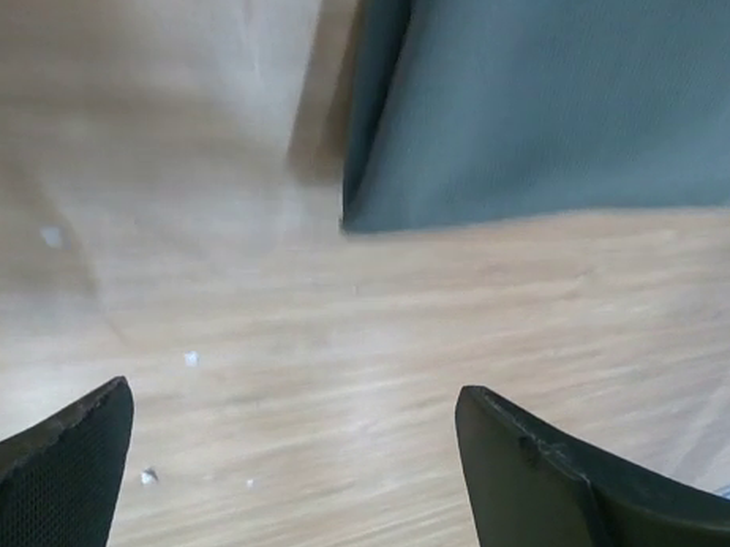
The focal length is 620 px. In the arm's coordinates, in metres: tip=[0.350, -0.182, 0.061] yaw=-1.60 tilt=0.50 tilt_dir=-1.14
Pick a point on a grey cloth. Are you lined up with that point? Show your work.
Grey cloth: at (552, 59)
Going straight down, the gripper lands at: (228, 289)
Offset right in the picture ~ 0.090 m
Offset up in the picture ~ 0.060 m
Picture right, in the arm's axes = (cos(yaw), sin(yaw)) = (cos(-1.60), sin(-1.60)) = (-0.029, -1.000)
Picture up, in the arm's axes = (-sin(yaw), cos(yaw)) = (1.000, -0.029)
Move = offset right * picture right + offset up * picture up = 0.090 * (-0.029, -1.000) + 0.060 * (1.000, -0.029) = (0.057, -0.092) m
New position = tip + move = (0.350, -0.182) + (0.057, -0.092) = (0.407, -0.274) m
Distance to move = sqrt(0.057**2 + (-0.092)**2) = 0.108 m
Lined up (within 0.02 m)? 0.108 >= 0.02, so no
